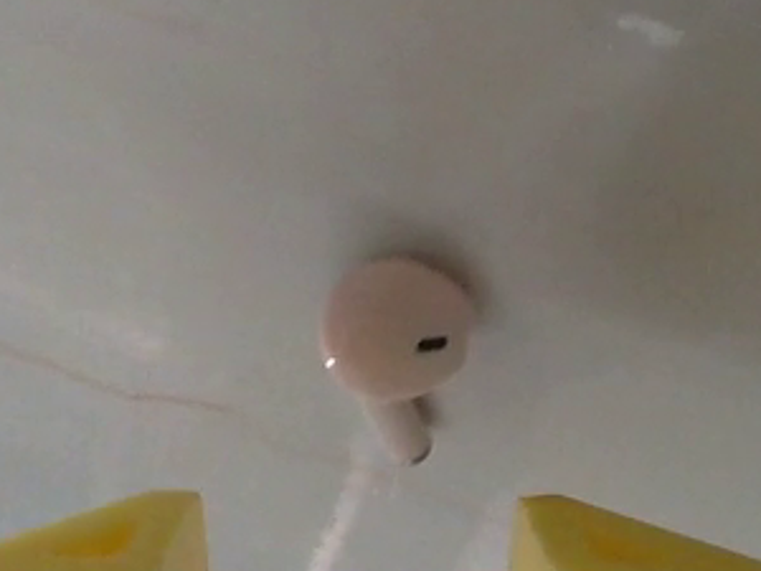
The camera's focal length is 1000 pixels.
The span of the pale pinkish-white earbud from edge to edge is 0.6 inches.
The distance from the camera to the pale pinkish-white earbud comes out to 4.3 inches.
